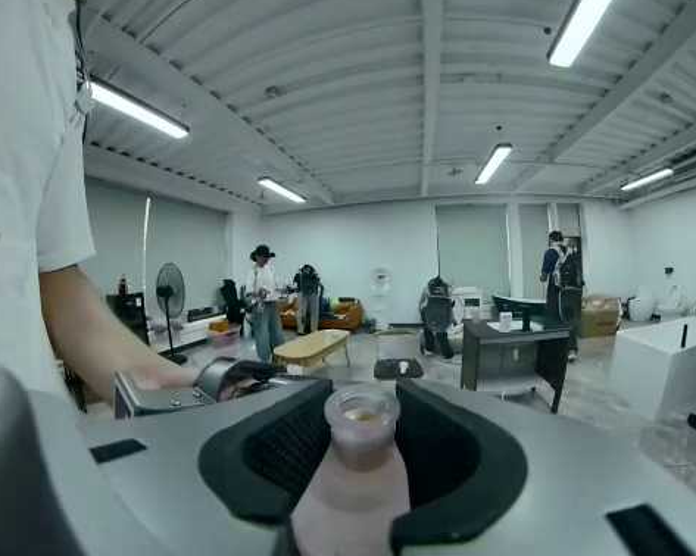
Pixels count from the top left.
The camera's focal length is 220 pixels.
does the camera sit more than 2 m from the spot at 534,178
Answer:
yes
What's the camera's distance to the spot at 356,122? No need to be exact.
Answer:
It's 2.2 m away.
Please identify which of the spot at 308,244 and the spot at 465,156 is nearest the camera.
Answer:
It looks like the spot at 465,156 is nearer.
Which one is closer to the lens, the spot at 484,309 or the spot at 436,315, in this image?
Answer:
It's the spot at 436,315.
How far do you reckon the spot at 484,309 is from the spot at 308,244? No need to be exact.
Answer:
Around 4.0 m, point to point.
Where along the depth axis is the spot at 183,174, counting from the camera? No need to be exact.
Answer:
3.1 m, roughly.
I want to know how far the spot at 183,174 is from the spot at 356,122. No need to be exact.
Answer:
3.0 m
